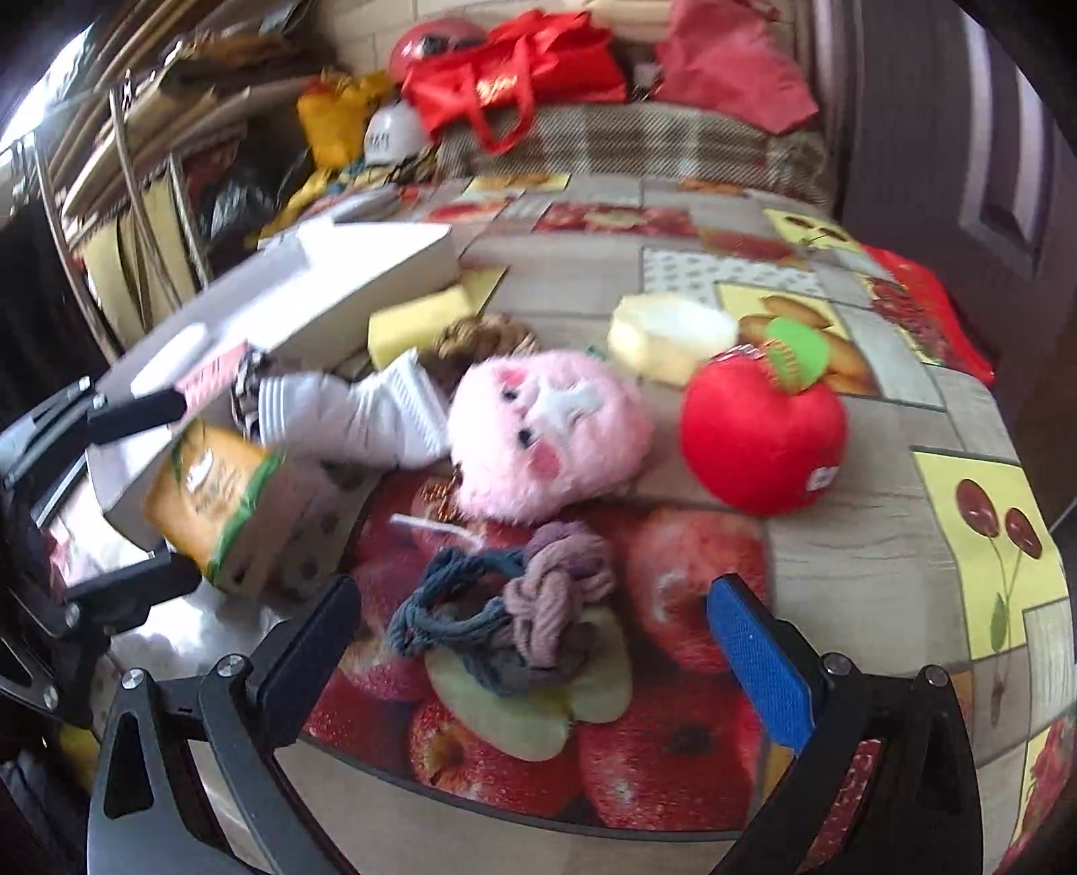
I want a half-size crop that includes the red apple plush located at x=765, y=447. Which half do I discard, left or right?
left
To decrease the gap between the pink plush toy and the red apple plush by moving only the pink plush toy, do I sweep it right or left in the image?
right
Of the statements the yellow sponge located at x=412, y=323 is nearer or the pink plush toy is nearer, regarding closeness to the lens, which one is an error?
the yellow sponge is nearer
